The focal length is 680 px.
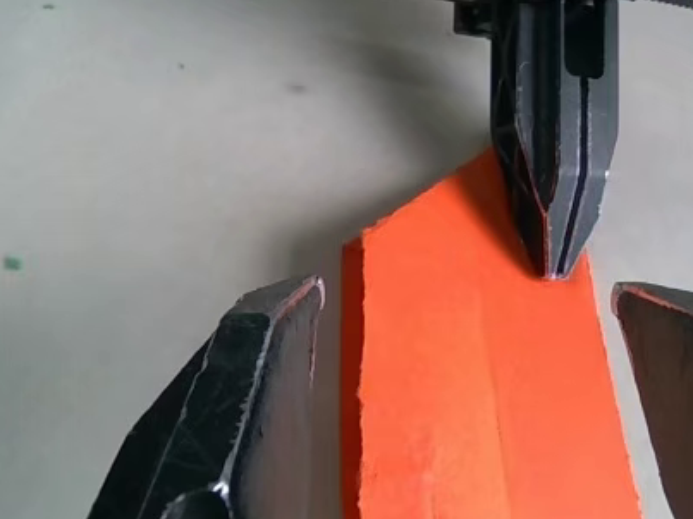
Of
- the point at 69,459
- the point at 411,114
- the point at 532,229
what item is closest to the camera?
the point at 69,459

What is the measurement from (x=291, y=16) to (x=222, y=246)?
3.19 inches

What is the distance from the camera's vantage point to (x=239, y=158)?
0.551 feet

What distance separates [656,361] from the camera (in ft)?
0.293

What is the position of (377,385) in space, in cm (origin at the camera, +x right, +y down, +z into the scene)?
(0.7, 2.6, 14.2)

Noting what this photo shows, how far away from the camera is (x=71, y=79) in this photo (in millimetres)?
162

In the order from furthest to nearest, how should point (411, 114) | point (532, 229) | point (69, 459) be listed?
point (411, 114) > point (532, 229) > point (69, 459)

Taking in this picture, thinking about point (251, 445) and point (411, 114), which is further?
point (411, 114)

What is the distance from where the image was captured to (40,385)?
129mm

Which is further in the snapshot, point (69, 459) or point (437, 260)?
point (437, 260)

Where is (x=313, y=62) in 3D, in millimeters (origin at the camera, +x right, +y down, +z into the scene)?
(-9, -56, 192)

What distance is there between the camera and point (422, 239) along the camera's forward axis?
16.3 cm

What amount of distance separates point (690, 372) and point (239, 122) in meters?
0.127

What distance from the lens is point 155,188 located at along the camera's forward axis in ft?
0.513

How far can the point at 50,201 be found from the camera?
0.146 m

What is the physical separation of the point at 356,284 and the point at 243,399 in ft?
0.280

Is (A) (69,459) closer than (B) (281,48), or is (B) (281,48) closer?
(A) (69,459)

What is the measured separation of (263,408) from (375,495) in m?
0.069

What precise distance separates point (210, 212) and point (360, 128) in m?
0.051

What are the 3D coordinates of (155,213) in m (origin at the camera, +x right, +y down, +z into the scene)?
(-0.041, -0.010, 0.154)

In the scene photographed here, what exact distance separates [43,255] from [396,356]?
0.242 ft

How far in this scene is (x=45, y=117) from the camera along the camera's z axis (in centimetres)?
15.5

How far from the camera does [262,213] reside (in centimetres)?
16.3
